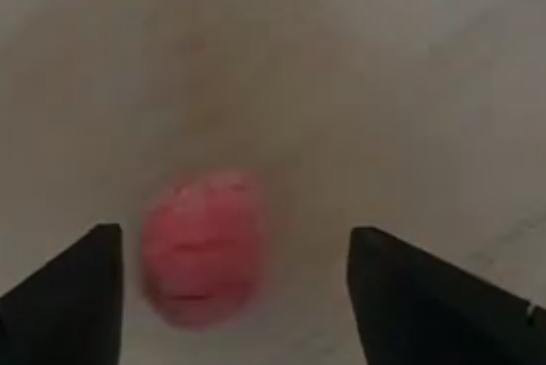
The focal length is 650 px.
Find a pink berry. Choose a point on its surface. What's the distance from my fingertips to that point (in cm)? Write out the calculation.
Where the fingertips would meet: at (237, 262), depth ≈ 11.0 cm
Pink berry: at (204, 248), depth ≈ 11.1 cm
Ahead = object depth − fingertip depth = 11.1 − 11.0 = 0.1 cm
Right of the fingertips ≈ -0.6 cm
Down from the fingertips ≈ -0.2 cm
Straight-line distance = √(ahead² + right² + down²) = √(0.1² + (-0.6)² + (-0.2)²) = 0.6 cm
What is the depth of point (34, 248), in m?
0.124
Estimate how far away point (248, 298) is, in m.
0.120
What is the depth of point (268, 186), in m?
0.119
